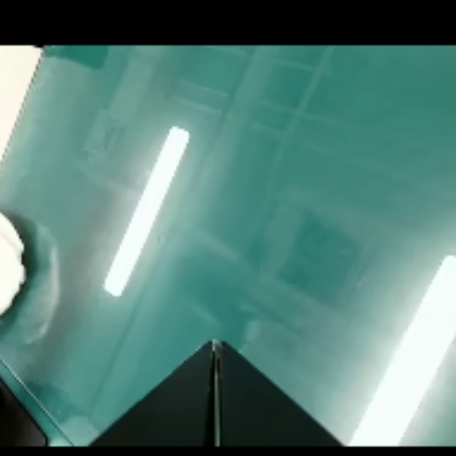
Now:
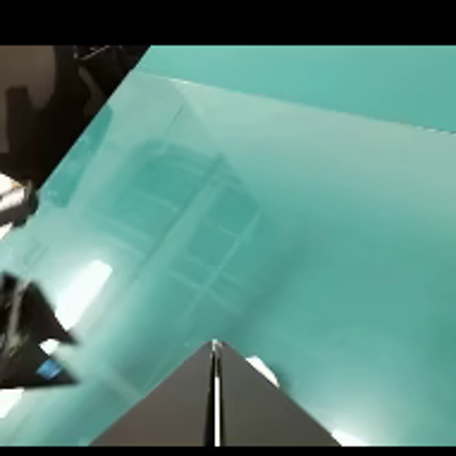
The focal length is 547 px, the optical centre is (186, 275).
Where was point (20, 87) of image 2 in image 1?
out of view
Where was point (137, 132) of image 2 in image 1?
out of view
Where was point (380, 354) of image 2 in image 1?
[444, 142]
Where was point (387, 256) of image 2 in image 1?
out of view
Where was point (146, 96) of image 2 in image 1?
out of view
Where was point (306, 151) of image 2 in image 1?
out of view
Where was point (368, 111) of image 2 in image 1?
out of view
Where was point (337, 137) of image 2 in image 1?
out of view
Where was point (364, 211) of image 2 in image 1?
out of view
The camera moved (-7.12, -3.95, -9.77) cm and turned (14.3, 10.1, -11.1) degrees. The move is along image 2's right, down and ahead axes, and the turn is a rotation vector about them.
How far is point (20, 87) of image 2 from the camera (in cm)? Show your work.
Same point in image 1: out of view, so can't triangulate
Depth by eye ~ 106.8 cm
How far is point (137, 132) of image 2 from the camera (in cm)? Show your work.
Same point in image 1: out of view, so can't triangulate
Depth by eye ~ 92.3 cm
